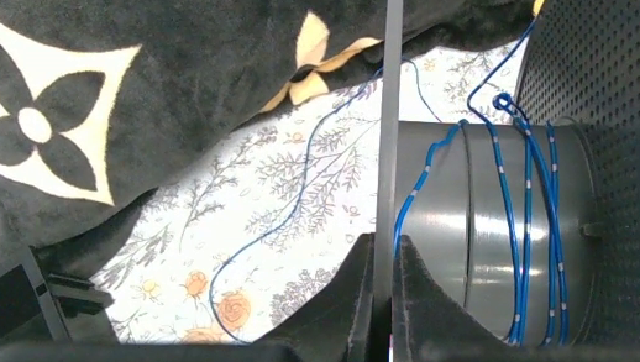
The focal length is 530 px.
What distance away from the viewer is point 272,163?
1.518 feet

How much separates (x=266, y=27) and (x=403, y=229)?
243mm

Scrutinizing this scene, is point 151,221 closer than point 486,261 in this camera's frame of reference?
No

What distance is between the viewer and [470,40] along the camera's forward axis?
45.2cm

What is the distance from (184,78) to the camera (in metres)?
0.37

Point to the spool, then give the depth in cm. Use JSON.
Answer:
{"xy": [623, 158], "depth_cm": 13.0}

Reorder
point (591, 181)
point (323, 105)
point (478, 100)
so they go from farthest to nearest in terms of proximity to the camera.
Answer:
point (323, 105), point (478, 100), point (591, 181)

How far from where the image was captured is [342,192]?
442 mm

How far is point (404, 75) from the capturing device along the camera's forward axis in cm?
46.5

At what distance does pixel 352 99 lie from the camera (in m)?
0.47

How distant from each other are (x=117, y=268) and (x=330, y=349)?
42.1 centimetres

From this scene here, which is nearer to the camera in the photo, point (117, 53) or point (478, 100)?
point (117, 53)

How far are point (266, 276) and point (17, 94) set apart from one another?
0.682 ft

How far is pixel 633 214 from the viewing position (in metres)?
0.12

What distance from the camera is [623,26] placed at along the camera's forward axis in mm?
132

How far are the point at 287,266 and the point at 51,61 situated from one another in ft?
0.70

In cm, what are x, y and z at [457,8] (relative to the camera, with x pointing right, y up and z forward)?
(11.7, 14.6, 43.5)

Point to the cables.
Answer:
(526, 223)

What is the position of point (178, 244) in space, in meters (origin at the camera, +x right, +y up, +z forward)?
(-0.114, -0.052, 0.456)
